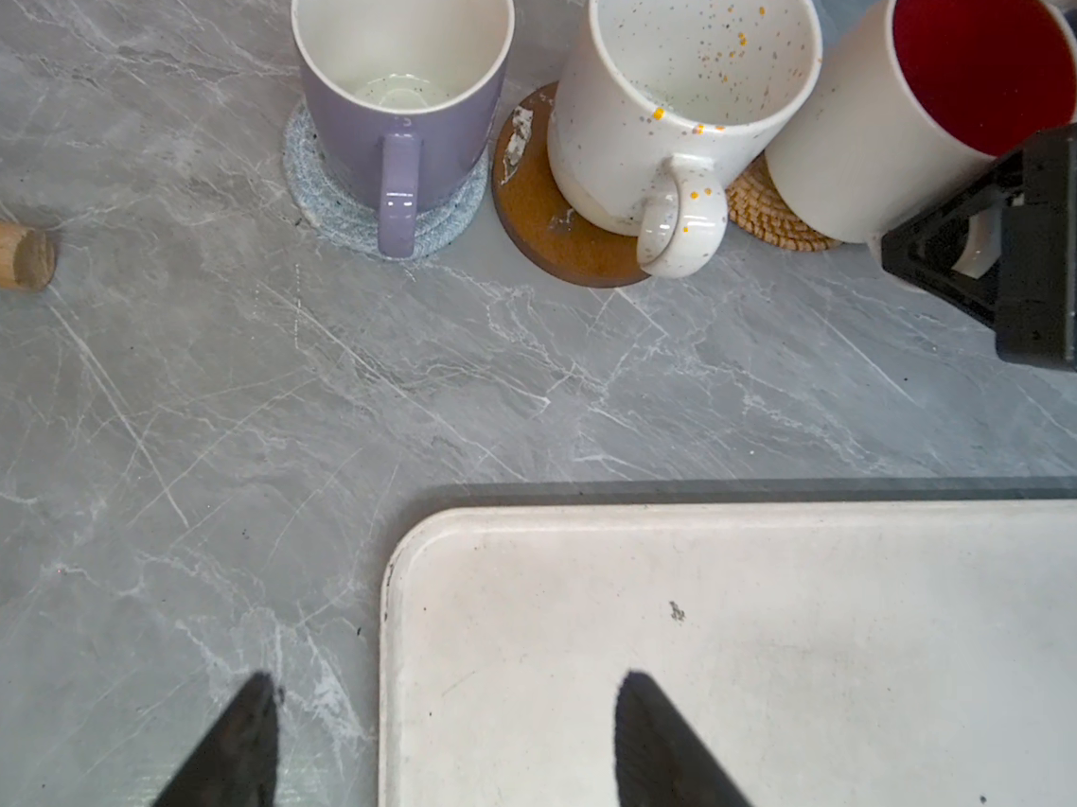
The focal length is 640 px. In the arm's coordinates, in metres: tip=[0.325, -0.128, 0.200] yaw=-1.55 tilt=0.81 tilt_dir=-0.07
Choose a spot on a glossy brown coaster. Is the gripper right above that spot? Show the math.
Glossy brown coaster: at (589, 255)
Where the gripper would land: (412, 629)
Gap right in the picture ≈ 0.083 m
Gap up in the picture ≈ 0.159 m
Picture right, in the arm's axes = (cos(yaw), sin(yaw)) = (cos(-1.55), sin(-1.55)) = (0.021, -1.000)
Picture up, in the arm's axes = (-sin(yaw), cos(yaw)) = (1.000, 0.021)
Move = gap right × picture right + gap up × picture up = 0.083 × (0.021, -1.000) + 0.159 × (1.000, 0.021) = (0.161, -0.080) m
Target = tip + move = (0.325, -0.128) + (0.161, -0.080) = (0.486, -0.208) m
Distance to move = √(0.161² + (-0.080)²) = 0.180 m
Lined up (within 0.02 m)? 0.180 ≥ 0.02, so no
